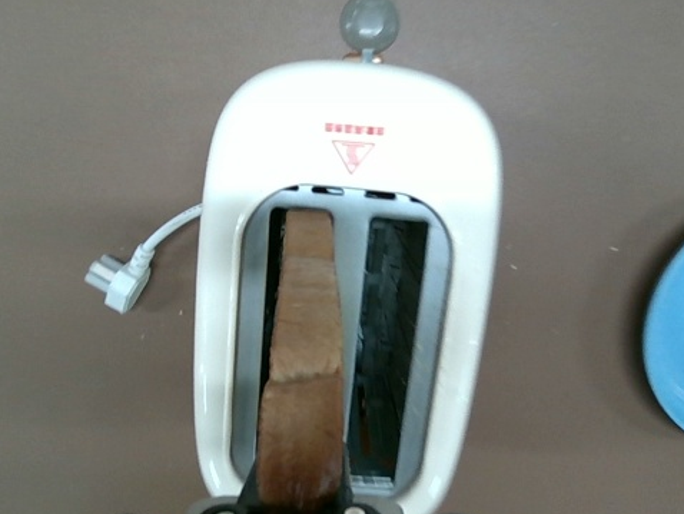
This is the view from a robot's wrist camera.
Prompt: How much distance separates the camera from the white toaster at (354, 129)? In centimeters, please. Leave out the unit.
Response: 22.1

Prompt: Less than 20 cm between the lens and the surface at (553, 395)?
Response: Nope.

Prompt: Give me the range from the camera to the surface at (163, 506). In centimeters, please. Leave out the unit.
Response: 44.4

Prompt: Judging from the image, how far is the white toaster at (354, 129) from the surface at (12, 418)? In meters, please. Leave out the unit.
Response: 0.378

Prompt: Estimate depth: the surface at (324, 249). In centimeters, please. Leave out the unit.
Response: 21.0

